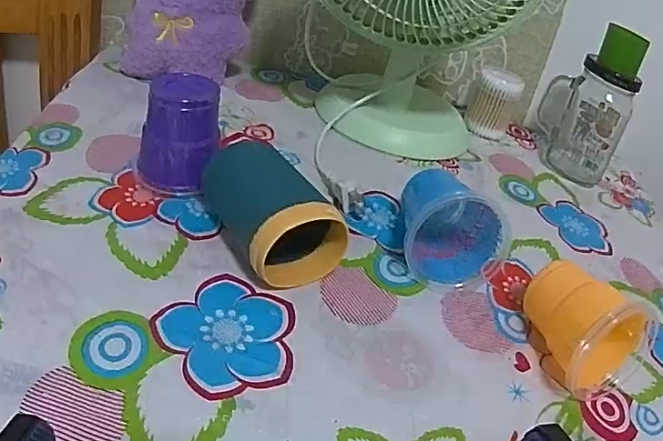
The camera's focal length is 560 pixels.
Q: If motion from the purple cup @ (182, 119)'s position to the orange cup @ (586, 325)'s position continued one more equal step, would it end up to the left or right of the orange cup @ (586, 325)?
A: right
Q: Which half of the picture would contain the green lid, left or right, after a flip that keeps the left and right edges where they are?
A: right
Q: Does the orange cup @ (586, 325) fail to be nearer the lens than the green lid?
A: no
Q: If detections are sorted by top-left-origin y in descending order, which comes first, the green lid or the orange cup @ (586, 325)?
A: the orange cup
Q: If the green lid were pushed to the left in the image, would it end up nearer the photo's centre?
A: yes
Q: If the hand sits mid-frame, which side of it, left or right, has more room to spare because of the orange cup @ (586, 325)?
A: left
